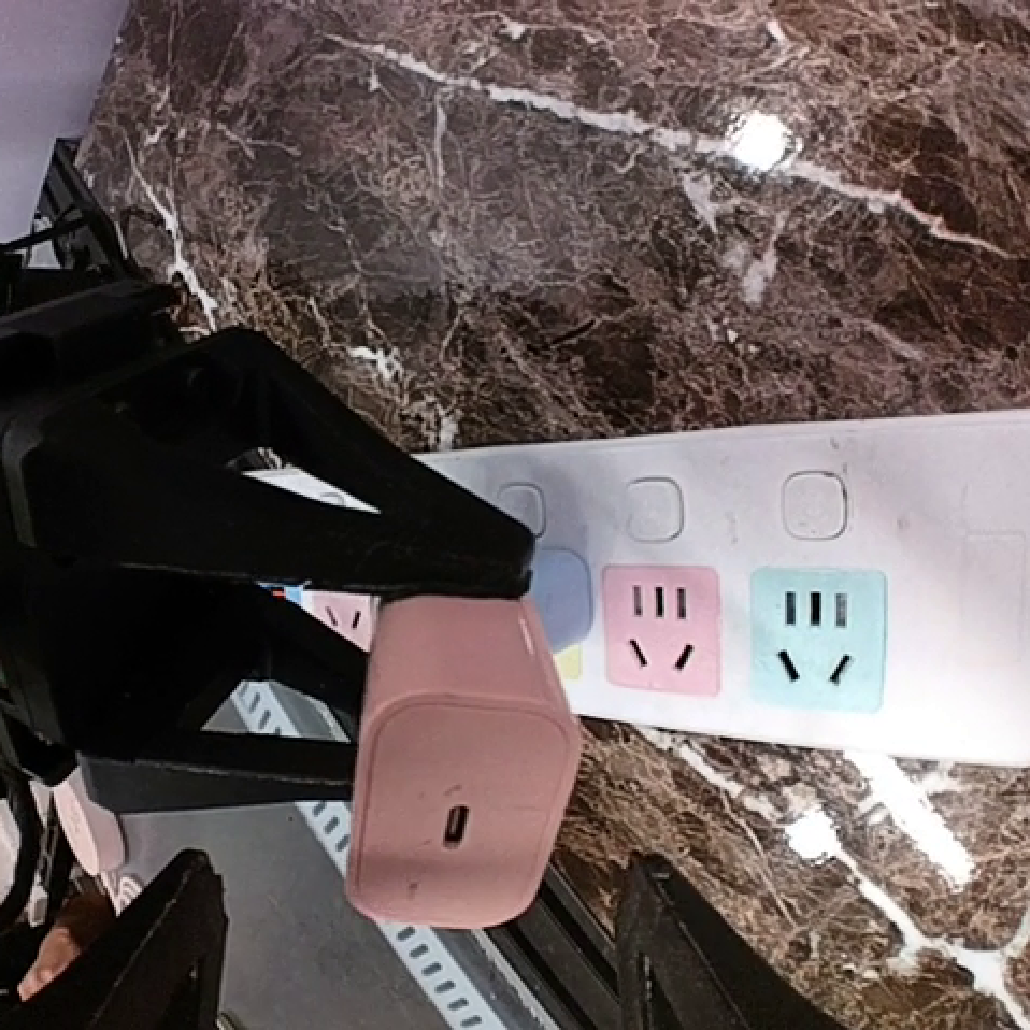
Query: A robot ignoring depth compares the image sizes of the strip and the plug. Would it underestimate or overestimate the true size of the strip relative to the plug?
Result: Underestimate
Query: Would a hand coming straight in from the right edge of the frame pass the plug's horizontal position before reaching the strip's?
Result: No
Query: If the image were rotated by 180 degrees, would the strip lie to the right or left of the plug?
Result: Left
